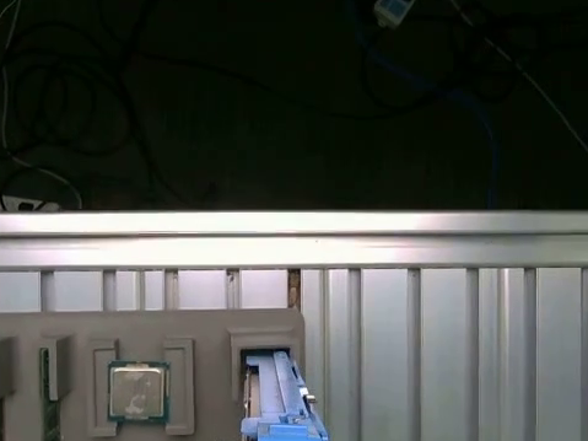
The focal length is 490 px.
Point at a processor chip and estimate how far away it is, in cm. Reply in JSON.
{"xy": [138, 383], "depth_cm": 29.2}
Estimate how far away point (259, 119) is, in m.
1.15
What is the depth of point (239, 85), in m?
1.14
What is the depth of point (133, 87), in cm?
113.6
